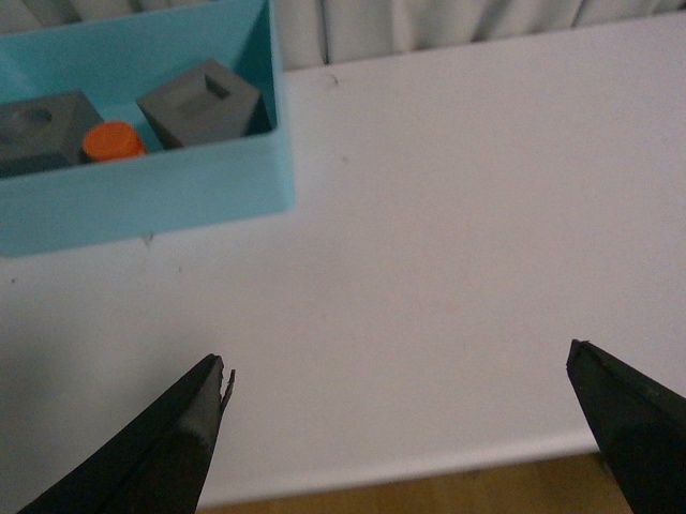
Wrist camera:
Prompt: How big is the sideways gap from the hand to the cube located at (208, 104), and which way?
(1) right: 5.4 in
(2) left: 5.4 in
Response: (2)

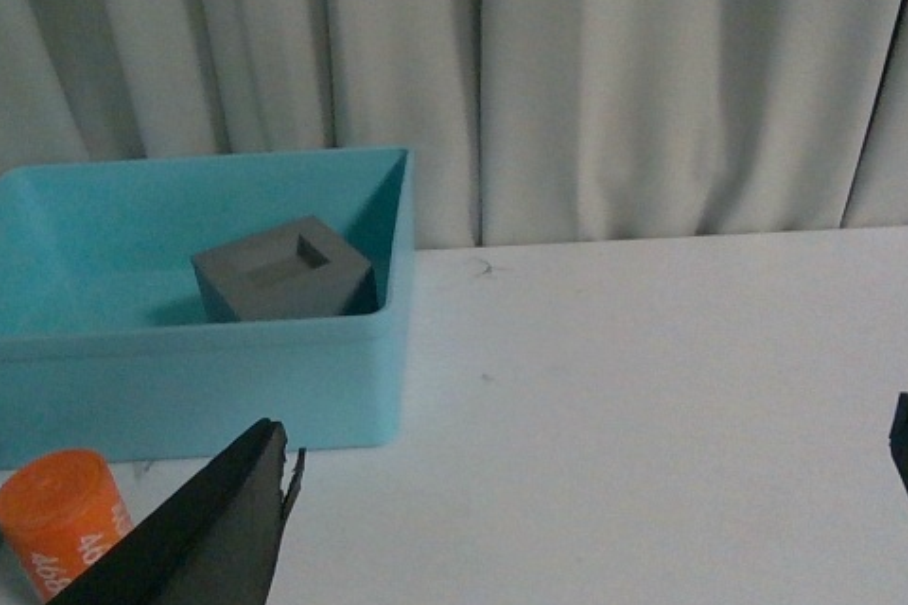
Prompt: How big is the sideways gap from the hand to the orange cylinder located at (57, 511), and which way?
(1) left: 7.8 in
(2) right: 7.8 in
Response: (1)

